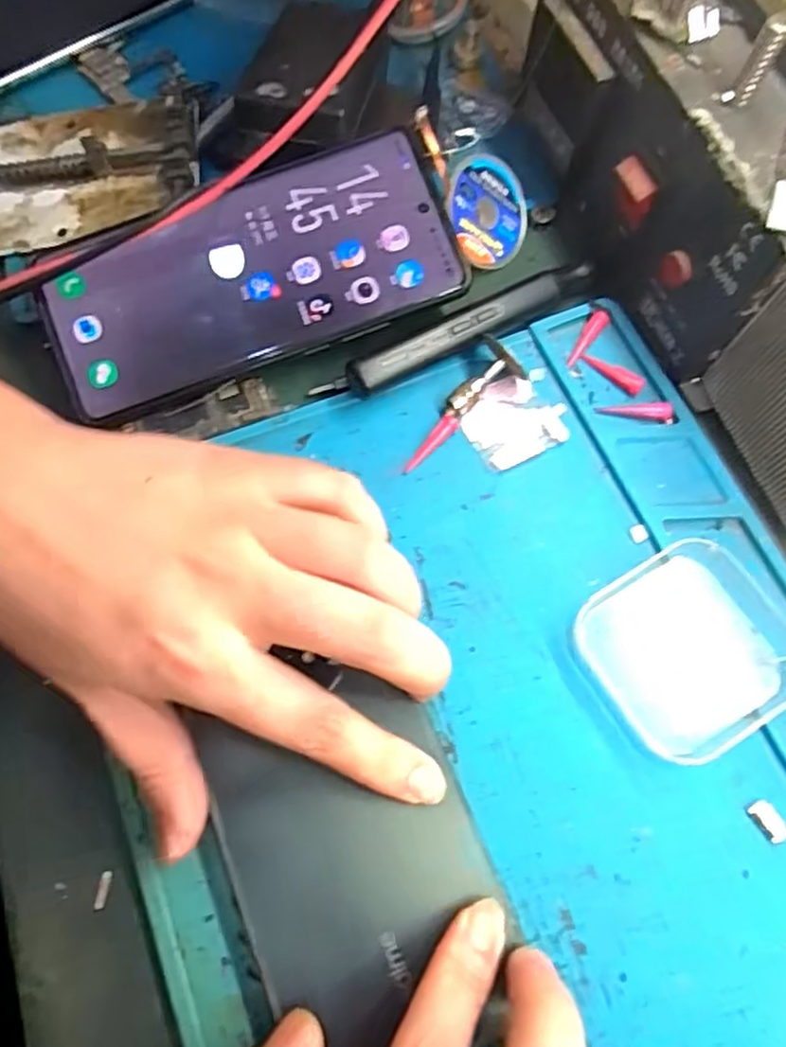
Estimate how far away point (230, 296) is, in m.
0.27
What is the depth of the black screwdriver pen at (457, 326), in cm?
28.1
